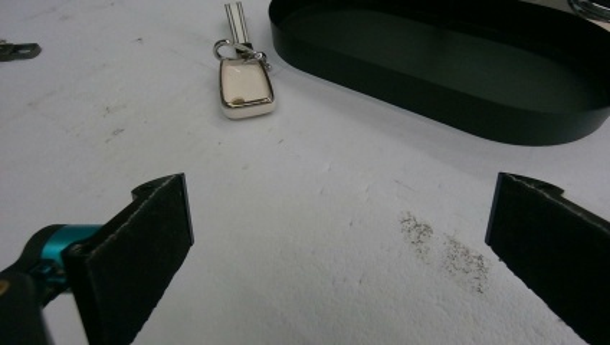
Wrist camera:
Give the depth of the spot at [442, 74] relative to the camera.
264mm

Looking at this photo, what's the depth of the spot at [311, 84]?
264mm

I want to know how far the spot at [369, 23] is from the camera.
325mm

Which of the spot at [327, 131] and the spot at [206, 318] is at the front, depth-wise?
The spot at [206, 318]

